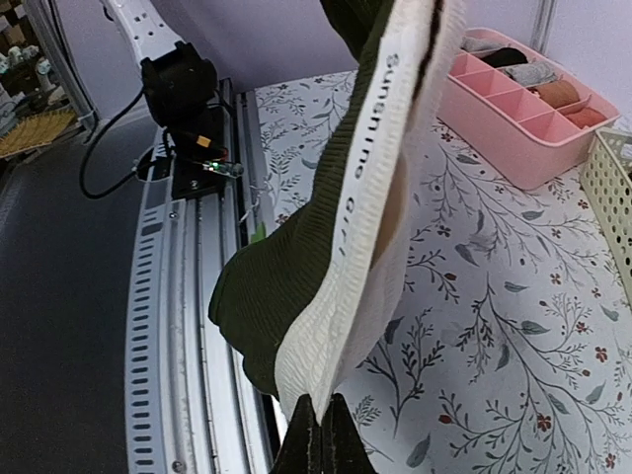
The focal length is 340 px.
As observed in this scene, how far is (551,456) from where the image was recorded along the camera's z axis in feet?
0.62

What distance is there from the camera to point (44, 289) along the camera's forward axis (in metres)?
0.33

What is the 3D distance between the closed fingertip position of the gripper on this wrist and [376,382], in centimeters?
17.9

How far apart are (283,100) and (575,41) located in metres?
0.67

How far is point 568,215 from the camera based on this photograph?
329mm

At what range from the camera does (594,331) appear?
0.801 feet

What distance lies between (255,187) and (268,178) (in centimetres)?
2.0

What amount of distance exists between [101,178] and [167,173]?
13.3 cm

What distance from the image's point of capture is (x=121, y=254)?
1.164 ft

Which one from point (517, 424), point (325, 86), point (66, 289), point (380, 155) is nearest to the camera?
point (380, 155)

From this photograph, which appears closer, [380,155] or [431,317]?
[380,155]

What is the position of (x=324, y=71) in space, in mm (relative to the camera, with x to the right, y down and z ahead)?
(14, -331, 629)

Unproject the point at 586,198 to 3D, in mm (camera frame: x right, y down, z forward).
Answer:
(350, -47, 341)

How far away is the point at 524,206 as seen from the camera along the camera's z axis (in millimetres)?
343

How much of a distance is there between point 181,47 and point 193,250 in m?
0.24

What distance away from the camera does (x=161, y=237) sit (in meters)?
0.36

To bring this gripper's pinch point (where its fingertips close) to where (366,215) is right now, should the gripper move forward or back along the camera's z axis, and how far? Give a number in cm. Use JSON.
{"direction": "back", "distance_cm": 3.0}

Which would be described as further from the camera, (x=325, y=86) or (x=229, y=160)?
(x=325, y=86)

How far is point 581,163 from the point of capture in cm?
37.1

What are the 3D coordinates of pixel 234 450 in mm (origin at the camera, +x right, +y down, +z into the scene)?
(-67, 173, 226)

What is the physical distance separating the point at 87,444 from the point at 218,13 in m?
0.65

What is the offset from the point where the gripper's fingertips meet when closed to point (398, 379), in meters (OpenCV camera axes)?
(0.064, 0.066, 0.159)

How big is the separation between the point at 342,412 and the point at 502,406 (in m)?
0.23

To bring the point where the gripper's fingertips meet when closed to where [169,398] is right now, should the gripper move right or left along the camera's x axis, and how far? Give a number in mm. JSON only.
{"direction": "left", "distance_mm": 132}

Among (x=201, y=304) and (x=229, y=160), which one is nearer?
(x=201, y=304)

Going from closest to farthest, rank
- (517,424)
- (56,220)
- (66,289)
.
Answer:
(517,424) → (66,289) → (56,220)

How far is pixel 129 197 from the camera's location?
411mm
